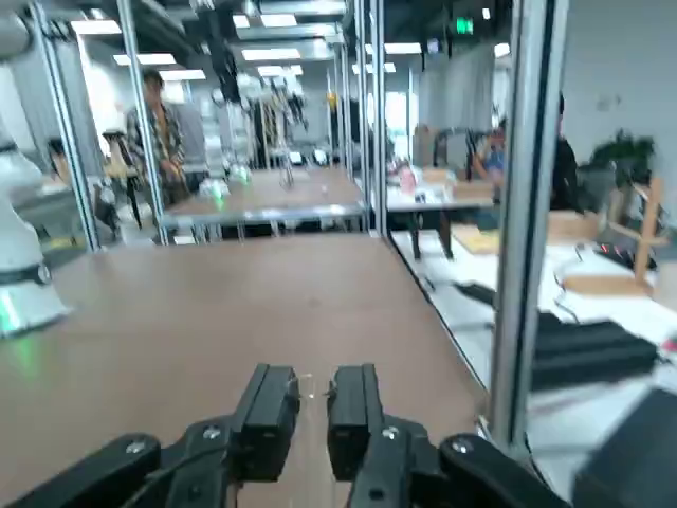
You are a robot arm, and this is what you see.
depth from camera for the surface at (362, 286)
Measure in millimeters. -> around 1161 mm
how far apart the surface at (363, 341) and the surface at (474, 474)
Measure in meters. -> around 0.784 m
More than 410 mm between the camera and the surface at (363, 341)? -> yes
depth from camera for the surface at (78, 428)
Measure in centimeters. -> around 63.9 cm
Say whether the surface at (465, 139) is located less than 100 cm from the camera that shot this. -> no
